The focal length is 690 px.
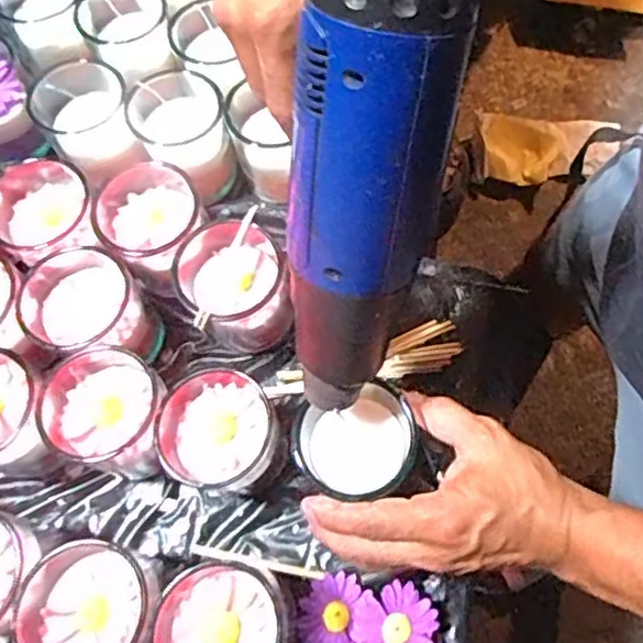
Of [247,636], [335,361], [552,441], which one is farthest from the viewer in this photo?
[552,441]

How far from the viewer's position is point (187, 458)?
0.45 metres

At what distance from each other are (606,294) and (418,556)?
0.26 metres

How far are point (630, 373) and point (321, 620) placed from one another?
270 mm

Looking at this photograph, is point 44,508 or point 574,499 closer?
point 574,499

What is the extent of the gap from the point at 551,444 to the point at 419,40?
43.42 inches

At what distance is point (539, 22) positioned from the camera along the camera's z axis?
1443 mm

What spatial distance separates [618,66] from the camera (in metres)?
1.43

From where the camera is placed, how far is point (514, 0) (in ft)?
4.68

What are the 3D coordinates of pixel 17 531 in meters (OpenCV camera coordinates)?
(-0.185, 0.126, 0.460)

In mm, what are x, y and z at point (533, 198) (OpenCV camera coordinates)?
(422, -246, 1312)

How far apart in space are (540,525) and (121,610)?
24.3cm

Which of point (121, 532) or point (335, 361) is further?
point (121, 532)

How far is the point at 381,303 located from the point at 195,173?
0.25 meters

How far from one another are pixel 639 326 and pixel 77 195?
1.364 feet

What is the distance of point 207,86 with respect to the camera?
0.53m

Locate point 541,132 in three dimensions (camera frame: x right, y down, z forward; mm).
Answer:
(452, -389, 1340)

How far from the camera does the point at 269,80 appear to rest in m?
0.32

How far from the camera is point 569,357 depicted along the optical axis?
1236 mm

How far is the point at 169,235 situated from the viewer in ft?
1.71

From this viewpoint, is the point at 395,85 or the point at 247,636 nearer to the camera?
the point at 395,85

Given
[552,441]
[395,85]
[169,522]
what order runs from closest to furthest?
[395,85]
[169,522]
[552,441]

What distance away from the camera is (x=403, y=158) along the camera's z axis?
11.00 inches
